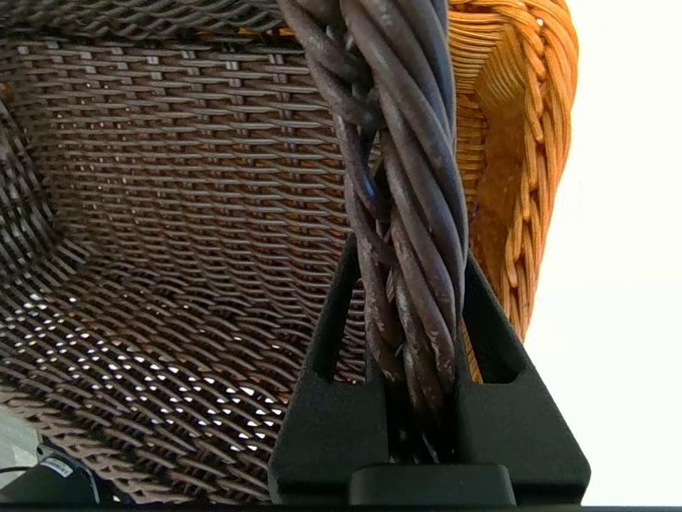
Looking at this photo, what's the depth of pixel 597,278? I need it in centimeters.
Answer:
27.4 cm, roughly.
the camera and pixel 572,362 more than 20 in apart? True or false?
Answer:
false
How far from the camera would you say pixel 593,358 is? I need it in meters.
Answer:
Somewhere near 0.287 m.
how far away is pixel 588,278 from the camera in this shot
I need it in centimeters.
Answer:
It's about 27.6 cm away.
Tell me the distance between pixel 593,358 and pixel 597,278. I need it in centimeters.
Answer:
It's about 5.3 cm.
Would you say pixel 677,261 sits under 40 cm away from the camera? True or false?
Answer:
true
